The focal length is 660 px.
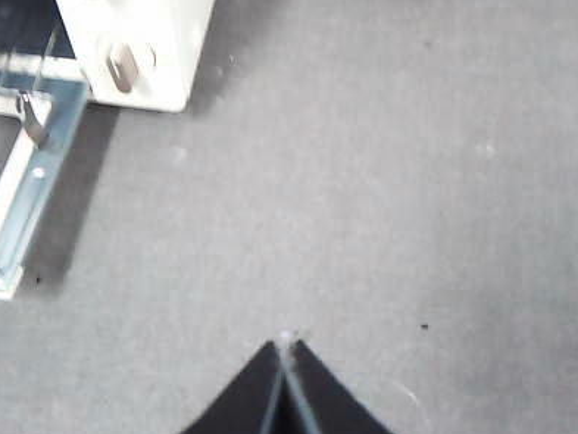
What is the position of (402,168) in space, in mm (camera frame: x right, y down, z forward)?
(81, -35, 476)

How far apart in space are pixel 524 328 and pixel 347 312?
0.365 feet

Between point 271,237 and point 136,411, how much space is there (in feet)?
0.46

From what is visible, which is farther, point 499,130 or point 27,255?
point 499,130

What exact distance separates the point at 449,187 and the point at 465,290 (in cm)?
7.9

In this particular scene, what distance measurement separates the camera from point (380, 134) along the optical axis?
0.49 m

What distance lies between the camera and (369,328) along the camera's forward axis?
415mm

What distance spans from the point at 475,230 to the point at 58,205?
0.28m

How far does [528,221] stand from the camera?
0.46 m

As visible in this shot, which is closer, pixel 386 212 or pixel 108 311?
pixel 108 311

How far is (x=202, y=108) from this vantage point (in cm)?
49.7

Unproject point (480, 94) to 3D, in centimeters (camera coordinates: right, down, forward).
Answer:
(14.7, -9.4, 51.3)

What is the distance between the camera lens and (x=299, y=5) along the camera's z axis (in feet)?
1.82

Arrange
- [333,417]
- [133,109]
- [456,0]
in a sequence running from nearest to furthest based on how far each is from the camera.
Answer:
1. [333,417]
2. [133,109]
3. [456,0]

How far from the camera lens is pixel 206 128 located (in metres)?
0.49

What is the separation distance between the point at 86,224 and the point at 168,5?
0.16 meters

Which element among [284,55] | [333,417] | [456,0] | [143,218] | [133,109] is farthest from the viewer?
[456,0]

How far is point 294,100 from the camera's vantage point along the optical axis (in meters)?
0.50

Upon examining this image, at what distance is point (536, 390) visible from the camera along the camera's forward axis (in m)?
0.40

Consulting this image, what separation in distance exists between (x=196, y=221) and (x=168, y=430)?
0.454ft

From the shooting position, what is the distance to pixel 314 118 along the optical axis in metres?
0.50

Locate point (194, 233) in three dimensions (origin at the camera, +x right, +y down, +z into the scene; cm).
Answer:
(-6.3, 1.1, 44.4)

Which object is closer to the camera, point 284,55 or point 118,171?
point 118,171
